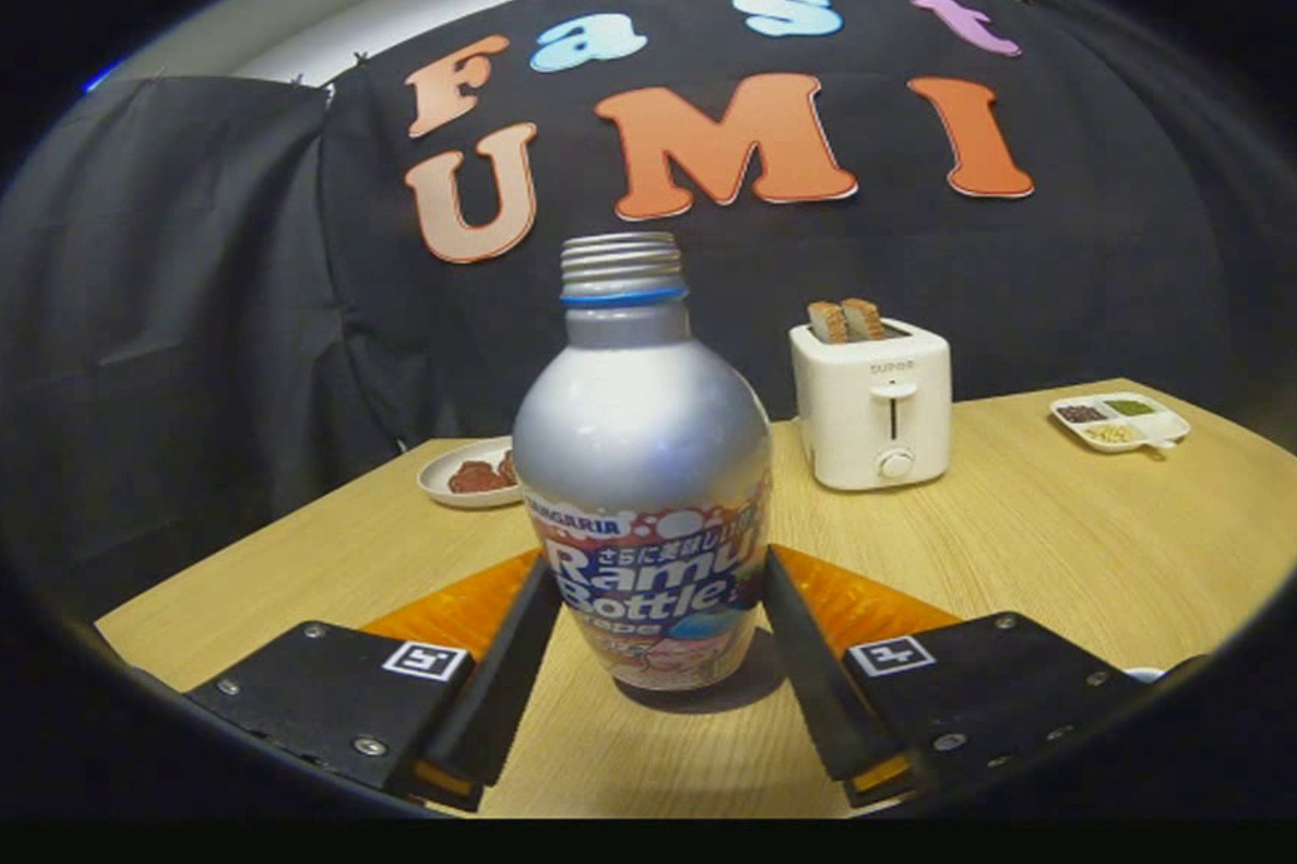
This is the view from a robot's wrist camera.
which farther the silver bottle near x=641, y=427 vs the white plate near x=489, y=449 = white plate
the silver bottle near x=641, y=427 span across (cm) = 6.0
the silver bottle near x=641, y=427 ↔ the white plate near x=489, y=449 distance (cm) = 67.7
